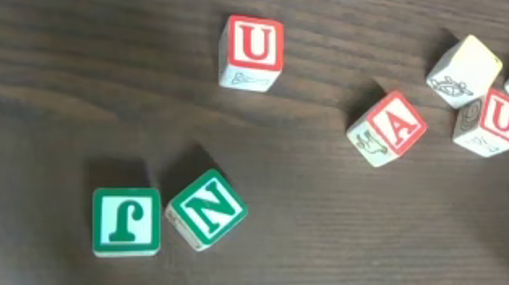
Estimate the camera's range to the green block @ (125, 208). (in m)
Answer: 0.25 meters
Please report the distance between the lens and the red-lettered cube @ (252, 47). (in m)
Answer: 0.29 meters
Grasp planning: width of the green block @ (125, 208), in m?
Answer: 0.03 meters
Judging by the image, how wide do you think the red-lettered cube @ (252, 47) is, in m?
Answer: 0.03 meters
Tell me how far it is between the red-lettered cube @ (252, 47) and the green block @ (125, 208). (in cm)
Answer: 11 centimeters
